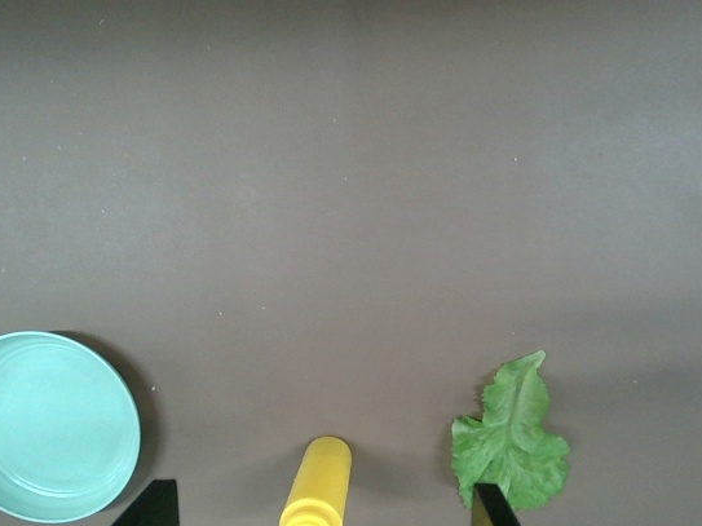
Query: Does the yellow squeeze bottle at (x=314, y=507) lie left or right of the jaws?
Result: Looks like left.
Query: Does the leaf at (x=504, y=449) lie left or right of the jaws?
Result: Looks like right.
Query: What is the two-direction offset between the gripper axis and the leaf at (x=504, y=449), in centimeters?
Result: The sideways and vertical offset from the gripper's axis to the leaf at (x=504, y=449) is 15.3 cm to the right and 11.1 cm down.
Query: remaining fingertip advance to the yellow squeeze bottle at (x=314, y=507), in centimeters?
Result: Approx. 19.7 cm.
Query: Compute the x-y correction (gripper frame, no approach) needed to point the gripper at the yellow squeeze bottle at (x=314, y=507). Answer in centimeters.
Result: You'd move 2.3 cm to the left and 10.9 cm down.
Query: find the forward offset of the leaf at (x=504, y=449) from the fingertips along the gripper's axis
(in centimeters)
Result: 31.2 cm from the fingertips.
